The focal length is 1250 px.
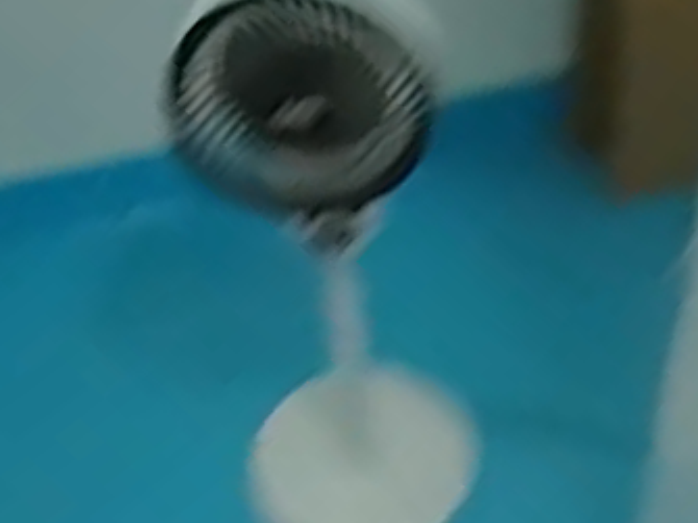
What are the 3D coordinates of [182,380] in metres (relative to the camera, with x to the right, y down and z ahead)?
(-0.147, 0.105, 1.108)

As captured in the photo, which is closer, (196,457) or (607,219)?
(196,457)

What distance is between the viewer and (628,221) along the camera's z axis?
1.87 meters

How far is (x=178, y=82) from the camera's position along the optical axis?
1056 mm

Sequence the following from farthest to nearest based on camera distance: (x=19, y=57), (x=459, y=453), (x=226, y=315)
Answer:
(x=459, y=453), (x=226, y=315), (x=19, y=57)

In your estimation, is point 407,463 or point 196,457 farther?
point 407,463

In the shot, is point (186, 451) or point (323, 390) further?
point (323, 390)

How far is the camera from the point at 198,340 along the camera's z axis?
107.7cm

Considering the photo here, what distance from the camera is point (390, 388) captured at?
5.751 ft

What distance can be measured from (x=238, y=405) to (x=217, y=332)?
0.07 metres

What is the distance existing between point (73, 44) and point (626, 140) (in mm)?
1257

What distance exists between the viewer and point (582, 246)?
1.85m

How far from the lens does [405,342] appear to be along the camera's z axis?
1818 millimetres

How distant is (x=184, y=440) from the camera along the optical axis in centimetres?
114.6

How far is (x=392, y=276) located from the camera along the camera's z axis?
177.5 centimetres

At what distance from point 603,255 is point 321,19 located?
38.26 inches

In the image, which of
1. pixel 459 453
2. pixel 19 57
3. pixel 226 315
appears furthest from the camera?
pixel 459 453

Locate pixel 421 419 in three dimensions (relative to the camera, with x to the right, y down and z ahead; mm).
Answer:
(102, 221, 1738)

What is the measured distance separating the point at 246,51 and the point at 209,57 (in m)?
0.03

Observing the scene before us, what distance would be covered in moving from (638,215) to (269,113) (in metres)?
0.92

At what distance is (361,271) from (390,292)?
5.9 cm

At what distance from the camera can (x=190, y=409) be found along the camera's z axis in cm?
112.9

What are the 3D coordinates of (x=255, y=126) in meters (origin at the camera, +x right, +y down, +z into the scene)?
(-0.083, -0.120, 1.108)
